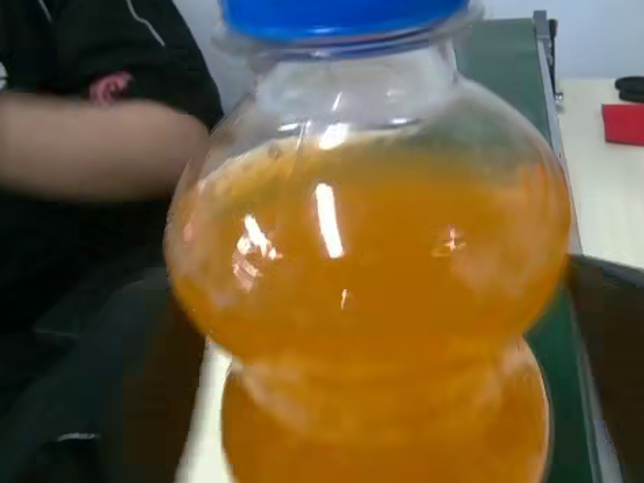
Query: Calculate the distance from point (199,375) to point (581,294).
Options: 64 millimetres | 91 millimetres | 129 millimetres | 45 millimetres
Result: 64 millimetres
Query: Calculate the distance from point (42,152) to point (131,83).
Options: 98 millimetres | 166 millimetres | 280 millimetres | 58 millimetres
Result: 98 millimetres
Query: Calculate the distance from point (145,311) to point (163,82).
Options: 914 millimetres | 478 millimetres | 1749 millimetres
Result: 478 millimetres
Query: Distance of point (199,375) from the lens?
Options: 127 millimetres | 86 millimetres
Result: 86 millimetres
